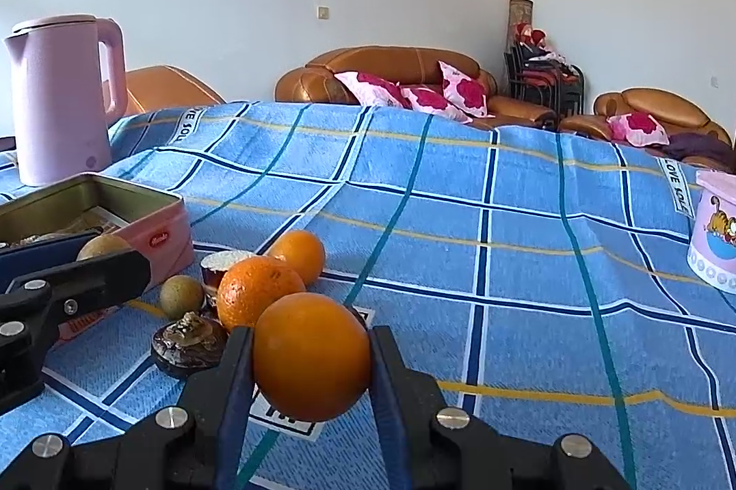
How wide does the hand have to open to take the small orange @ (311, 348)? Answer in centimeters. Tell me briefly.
In reality, the small orange @ (311, 348) is 3.1 cm wide.
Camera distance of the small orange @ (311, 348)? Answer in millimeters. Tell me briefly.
The estimated depth of the small orange @ (311, 348) from the camera is 104 mm.
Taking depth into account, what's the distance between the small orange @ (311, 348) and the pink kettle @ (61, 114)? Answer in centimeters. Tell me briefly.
The distance from the small orange @ (311, 348) to the pink kettle @ (61, 114) is 48.8 cm.
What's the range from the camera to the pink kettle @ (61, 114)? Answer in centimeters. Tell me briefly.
Measured from the camera, the pink kettle @ (61, 114) is 44.3 cm away.
